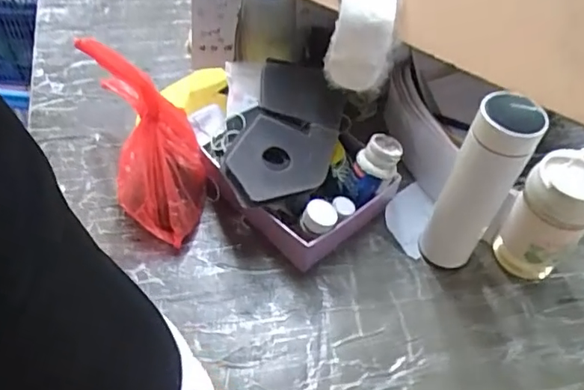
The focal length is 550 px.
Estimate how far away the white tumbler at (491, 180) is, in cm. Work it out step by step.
Opposite edges: (524, 97), (429, 262)
Physical size: about 21.7 cm
Apparent size = sqrt((524 - 429)^2 + (262 - 97)^2) = 190 px
Distance = focal length * physical size / apparent size = 550 * 21.7 / 190 = 62.8 cm
